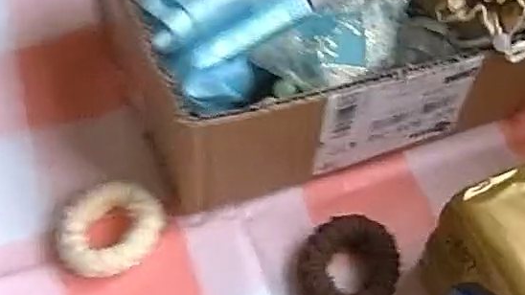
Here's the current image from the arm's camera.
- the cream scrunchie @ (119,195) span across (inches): 1.9
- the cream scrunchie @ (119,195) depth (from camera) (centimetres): 30.0
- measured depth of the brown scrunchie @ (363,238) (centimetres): 29.0
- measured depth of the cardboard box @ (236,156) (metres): 0.275
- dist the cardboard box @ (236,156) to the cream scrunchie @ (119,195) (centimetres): 5.8
